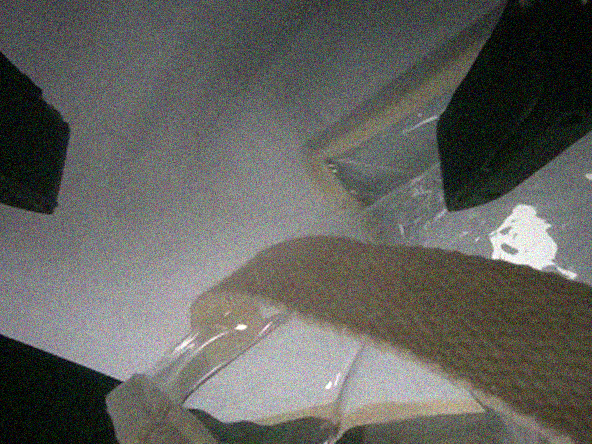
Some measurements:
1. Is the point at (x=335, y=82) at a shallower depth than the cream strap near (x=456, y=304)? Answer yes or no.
No.
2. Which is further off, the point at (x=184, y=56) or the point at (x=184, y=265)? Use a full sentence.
Between the point at (x=184, y=56) and the point at (x=184, y=265), the more distant from the lens is the point at (x=184, y=265).
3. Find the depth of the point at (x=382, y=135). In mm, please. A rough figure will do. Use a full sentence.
The point at (x=382, y=135) lies at roughly 177 mm from the camera.
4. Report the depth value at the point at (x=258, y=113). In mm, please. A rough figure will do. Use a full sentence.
Seen from the camera, the point at (x=258, y=113) lies at a depth of 185 mm.
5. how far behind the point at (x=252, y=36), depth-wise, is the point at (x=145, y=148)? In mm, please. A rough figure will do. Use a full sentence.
The point at (x=145, y=148) is more remote from the camera than the point at (x=252, y=36) by 59 mm.
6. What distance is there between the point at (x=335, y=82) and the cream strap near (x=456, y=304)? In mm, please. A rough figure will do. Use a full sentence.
The direct distance between the point at (x=335, y=82) and the cream strap near (x=456, y=304) works out to 126 mm.
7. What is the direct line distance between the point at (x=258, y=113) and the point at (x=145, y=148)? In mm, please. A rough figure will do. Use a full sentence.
Going straight from the point at (x=258, y=113) to the point at (x=145, y=148) covers 72 mm.
